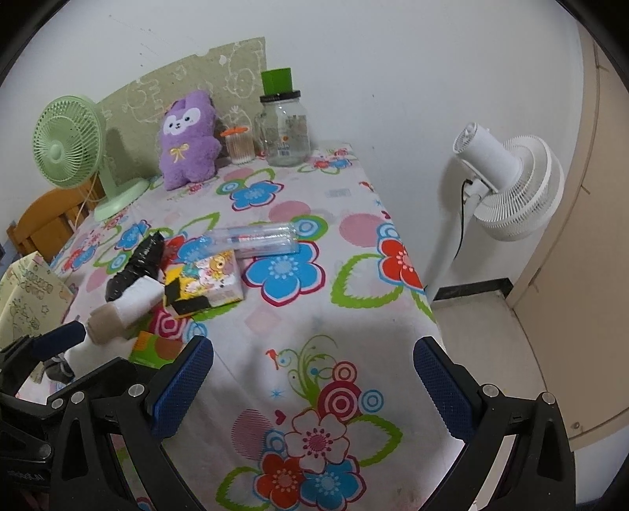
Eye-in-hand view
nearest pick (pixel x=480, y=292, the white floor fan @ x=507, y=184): the white floor fan @ x=507, y=184
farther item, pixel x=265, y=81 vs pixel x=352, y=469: pixel x=265, y=81
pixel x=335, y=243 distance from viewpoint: 255 millimetres
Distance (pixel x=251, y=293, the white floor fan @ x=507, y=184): 547 millimetres
